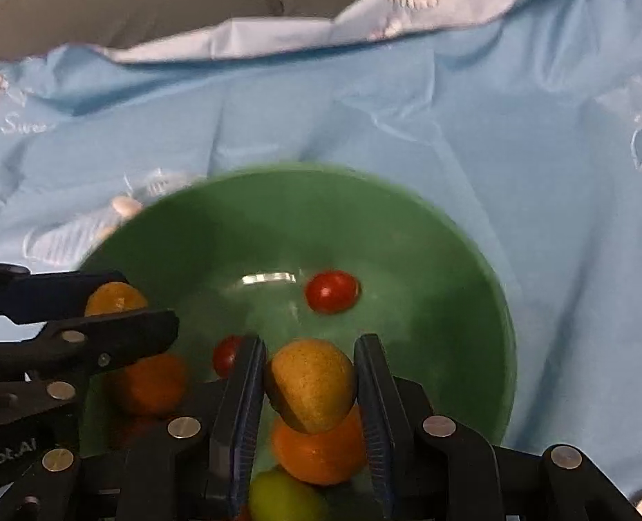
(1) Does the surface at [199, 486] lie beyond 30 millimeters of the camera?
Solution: yep
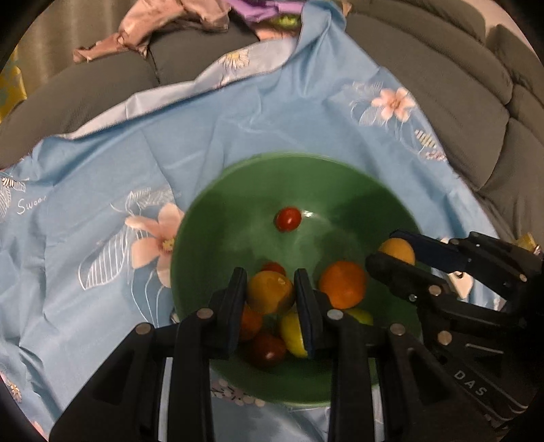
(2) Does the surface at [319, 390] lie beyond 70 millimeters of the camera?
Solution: yep
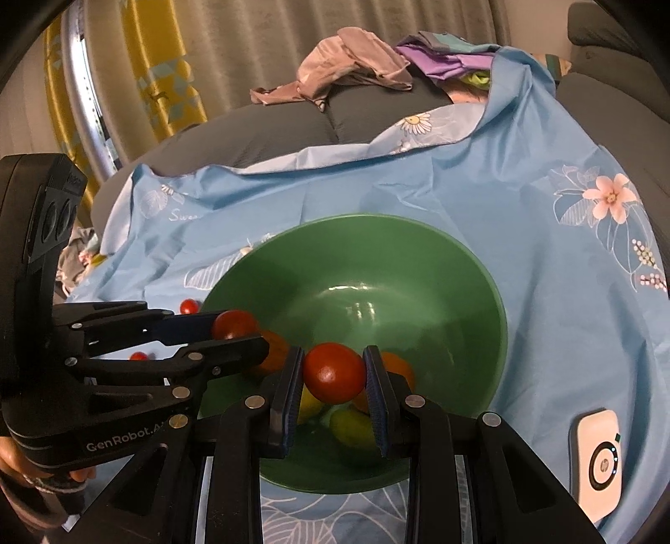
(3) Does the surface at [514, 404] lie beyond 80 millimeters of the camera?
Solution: yep
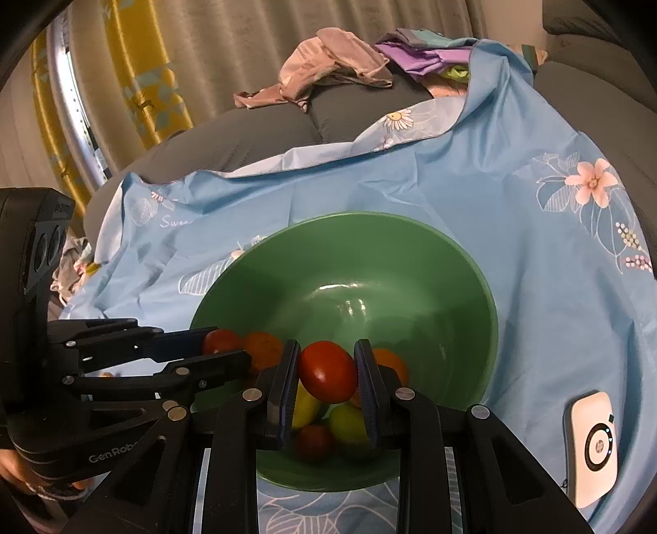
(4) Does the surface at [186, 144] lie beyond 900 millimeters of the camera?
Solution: nope
